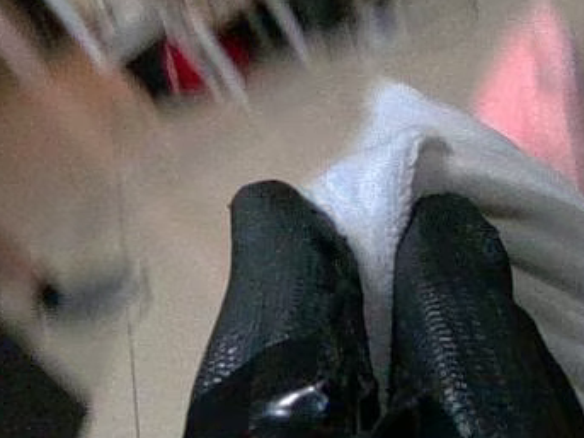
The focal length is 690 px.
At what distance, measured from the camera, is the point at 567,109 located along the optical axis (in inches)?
18.91

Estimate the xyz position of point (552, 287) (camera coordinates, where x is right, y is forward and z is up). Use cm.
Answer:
(4.0, 10.7, -1.0)

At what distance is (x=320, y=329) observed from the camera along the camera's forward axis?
0.215 ft

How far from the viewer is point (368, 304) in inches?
3.05

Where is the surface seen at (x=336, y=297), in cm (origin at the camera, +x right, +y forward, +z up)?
(0.4, 7.0, -0.8)

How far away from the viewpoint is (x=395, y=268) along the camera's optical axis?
0.257 feet

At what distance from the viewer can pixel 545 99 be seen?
491 mm

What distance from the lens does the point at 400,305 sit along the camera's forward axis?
73 mm

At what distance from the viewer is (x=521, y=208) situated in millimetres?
114

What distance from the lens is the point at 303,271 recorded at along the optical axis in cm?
7.2

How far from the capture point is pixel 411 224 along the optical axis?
3.33 inches

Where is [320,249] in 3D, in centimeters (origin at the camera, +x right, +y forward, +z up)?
(0.3, 7.5, -0.3)
